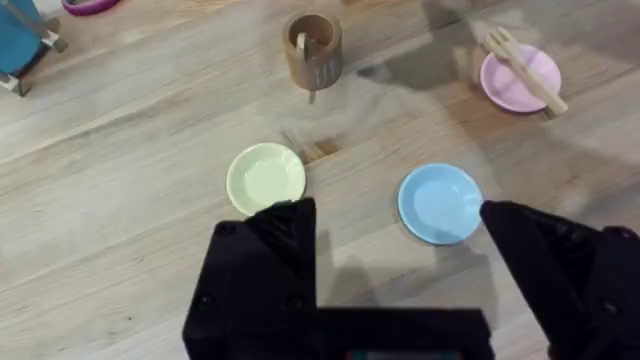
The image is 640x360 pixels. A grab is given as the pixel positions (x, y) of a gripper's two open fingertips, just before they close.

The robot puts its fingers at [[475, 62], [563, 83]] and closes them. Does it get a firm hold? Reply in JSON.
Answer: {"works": true}

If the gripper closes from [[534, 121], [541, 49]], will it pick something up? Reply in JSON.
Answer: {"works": true}

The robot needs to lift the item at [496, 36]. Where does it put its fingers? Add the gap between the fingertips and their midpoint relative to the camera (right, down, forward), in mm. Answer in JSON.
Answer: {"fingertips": [[474, 69], [562, 80]], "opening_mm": 90, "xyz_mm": [212, -114, 384]}

